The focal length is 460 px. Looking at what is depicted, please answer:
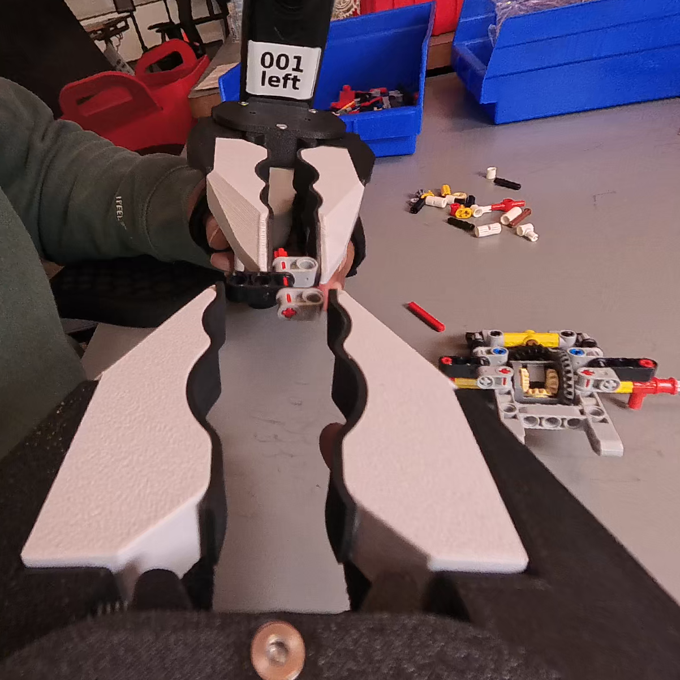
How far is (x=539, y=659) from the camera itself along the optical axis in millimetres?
57

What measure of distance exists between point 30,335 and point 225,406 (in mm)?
123

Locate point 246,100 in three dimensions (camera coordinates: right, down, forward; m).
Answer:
(-0.058, -0.141, 0.259)

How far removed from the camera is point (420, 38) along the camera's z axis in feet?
2.134

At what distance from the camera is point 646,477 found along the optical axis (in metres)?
0.204

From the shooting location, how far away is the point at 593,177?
1.336ft

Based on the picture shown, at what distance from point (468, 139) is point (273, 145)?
343 millimetres

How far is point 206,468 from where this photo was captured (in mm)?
73

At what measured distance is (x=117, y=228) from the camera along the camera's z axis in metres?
0.346

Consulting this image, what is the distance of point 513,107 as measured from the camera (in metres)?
0.512

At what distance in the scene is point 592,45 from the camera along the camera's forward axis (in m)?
0.470

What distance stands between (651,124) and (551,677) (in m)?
0.551

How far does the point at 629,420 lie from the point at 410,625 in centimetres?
20.8

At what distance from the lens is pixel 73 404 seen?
0.082 metres

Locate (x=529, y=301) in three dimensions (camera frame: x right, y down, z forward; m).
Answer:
(0.110, -0.024, 0.296)

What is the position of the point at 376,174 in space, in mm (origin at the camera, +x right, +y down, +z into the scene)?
(31, -170, 473)
